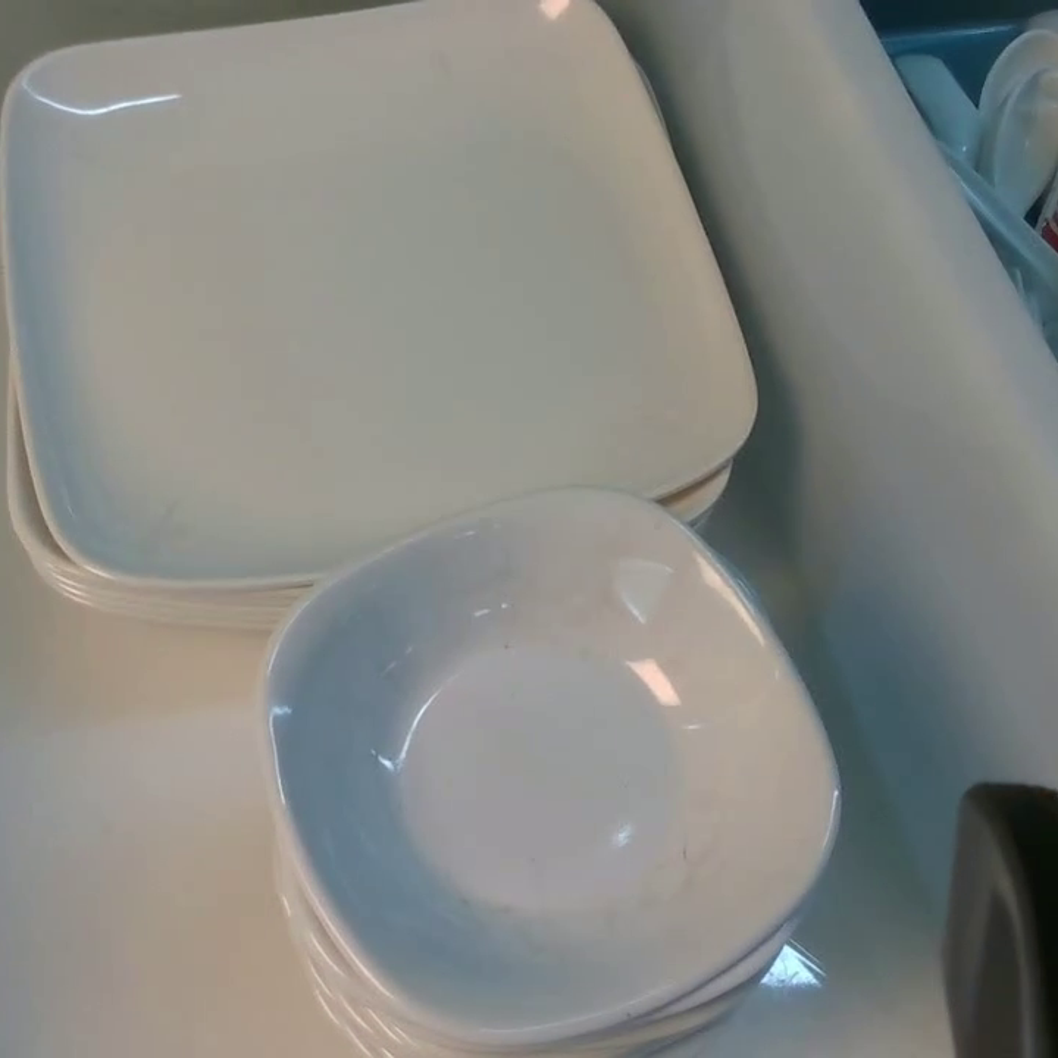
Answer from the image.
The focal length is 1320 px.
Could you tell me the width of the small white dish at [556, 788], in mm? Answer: Somewhere near 127 mm.
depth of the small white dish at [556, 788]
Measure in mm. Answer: Its depth is about 330 mm.
